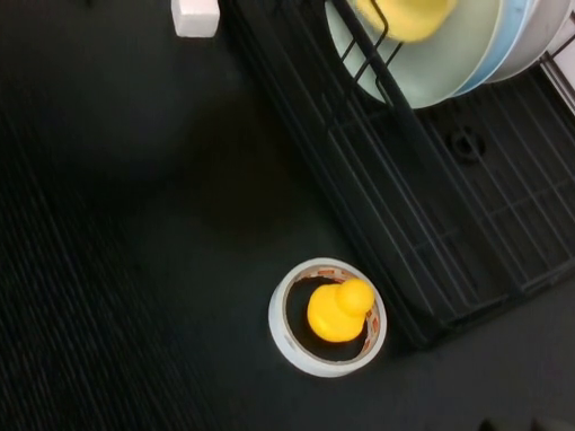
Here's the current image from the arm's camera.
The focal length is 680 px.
- If the robot picked up the toy duck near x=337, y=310, which way would it have to carry it in the image to reach the rack near x=452, y=181, down or up?
- up
- Image-space vertical direction needed to move the rack near x=452, y=181 onto the tape roll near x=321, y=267: up or down?
- down
- Horizontally in the image, is the rack near x=452, y=181 on the left or the right of the tape roll?
- right
- Which side of the image would the rack near x=452, y=181 move toward on its way to the toy duck, the left or the right?
- left
